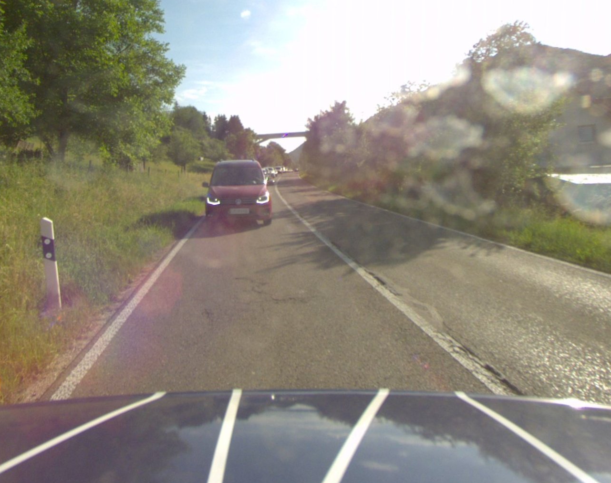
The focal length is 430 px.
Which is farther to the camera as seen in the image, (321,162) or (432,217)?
(321,162)

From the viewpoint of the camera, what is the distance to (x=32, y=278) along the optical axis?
5.13 meters

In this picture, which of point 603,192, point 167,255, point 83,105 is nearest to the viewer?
point 167,255

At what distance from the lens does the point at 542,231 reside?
902cm

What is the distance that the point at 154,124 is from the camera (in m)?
20.1

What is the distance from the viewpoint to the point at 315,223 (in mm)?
12686

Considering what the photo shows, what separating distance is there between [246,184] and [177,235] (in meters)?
3.48

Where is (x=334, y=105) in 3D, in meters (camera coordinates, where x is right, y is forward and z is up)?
(3.05, 48.19, 15.26)

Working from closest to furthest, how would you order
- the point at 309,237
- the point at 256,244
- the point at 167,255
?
1. the point at 167,255
2. the point at 256,244
3. the point at 309,237

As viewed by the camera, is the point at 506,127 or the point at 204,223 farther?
the point at 506,127

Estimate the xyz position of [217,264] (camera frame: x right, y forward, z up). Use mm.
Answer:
(-1576, 7559, -399)

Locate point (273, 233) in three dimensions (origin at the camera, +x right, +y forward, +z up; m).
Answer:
(-0.88, 10.94, 0.21)

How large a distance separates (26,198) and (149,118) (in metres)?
11.5

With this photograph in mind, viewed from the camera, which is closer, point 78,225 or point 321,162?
point 78,225

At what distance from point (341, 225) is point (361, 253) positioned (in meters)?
3.64

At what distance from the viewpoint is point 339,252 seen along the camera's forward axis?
861 cm

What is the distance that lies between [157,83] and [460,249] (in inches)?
769

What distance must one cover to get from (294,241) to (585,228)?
5.85 meters

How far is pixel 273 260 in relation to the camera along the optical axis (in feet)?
25.8

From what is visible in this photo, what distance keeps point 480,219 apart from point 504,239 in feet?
6.12

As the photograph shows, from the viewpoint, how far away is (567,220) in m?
11.2

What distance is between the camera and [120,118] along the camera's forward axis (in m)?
17.0

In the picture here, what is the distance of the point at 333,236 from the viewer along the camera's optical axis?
1026 cm
